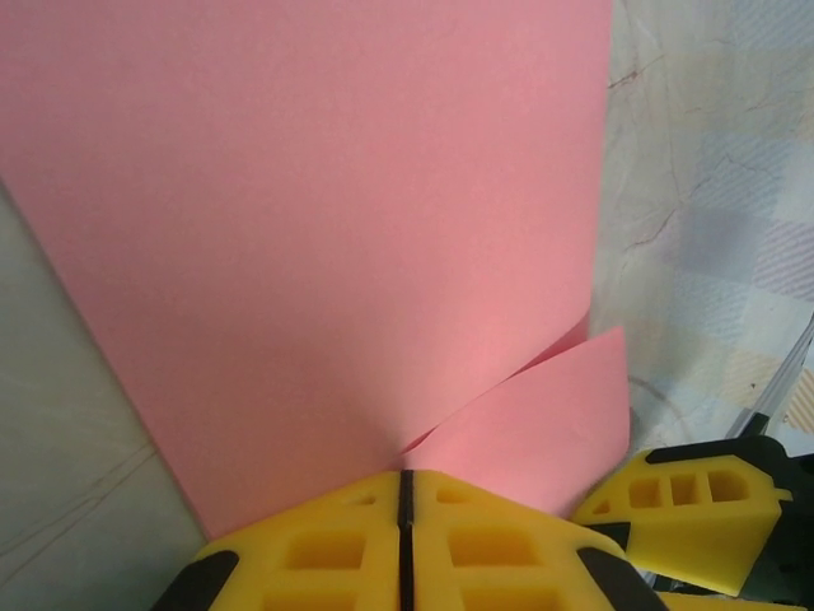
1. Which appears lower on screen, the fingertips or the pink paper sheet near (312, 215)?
The fingertips are lower in the photo.
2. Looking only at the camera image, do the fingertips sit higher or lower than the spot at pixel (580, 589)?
The fingertips are higher in the camera image.
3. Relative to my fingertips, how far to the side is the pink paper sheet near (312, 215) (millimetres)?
From here, 12 millimetres left.
